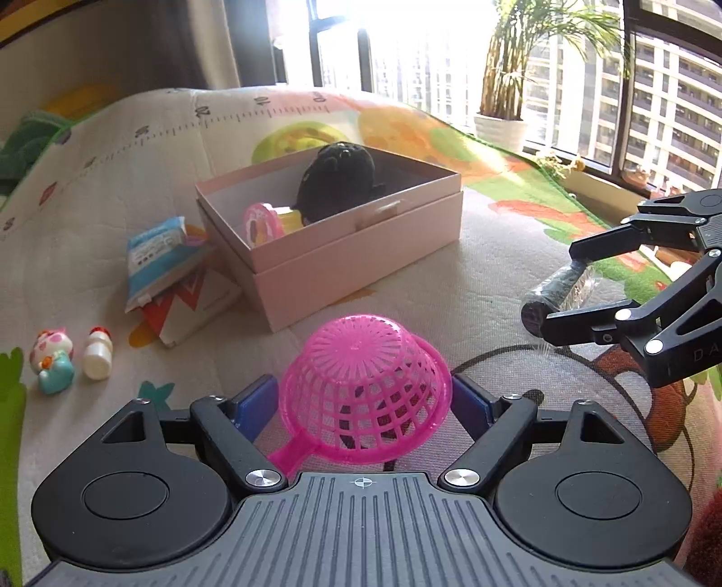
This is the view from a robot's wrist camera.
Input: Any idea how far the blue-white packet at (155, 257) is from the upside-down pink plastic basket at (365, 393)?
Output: 24.1 centimeters.
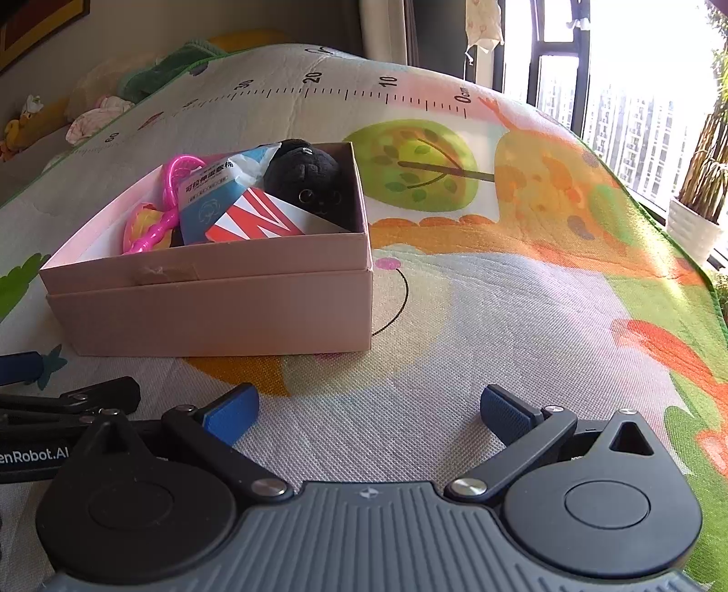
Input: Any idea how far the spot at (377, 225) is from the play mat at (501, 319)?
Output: 14.7 centimeters.
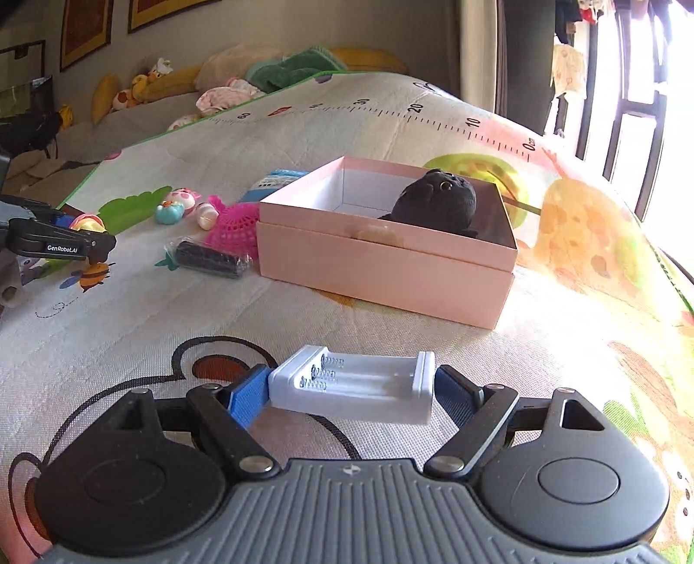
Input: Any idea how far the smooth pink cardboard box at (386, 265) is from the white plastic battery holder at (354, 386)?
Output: 12.1 centimeters.
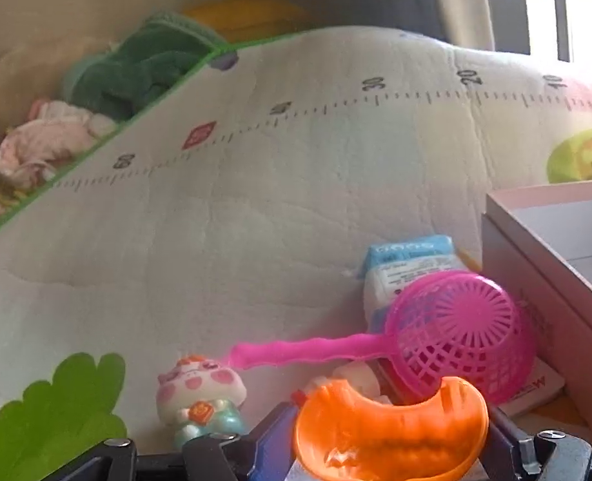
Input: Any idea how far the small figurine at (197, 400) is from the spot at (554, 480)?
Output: 19.6 centimeters.
